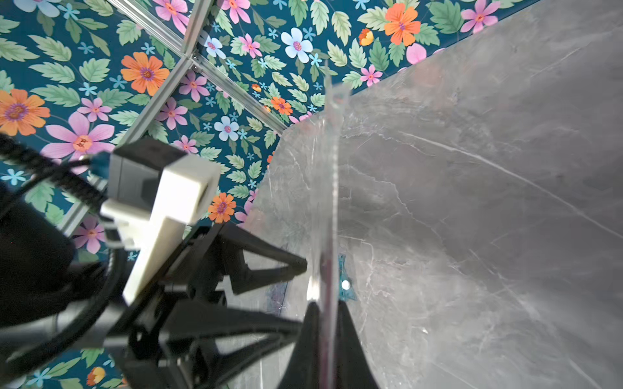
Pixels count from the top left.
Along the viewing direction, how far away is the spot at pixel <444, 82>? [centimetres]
40.0 cm.
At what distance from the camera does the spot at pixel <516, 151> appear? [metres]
0.267 m.
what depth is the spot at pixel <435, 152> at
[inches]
13.7 in.
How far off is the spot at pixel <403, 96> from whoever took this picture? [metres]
0.464 m.
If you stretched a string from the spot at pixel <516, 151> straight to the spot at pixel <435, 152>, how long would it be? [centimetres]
9.9 cm.
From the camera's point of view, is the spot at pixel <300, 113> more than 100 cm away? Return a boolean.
False
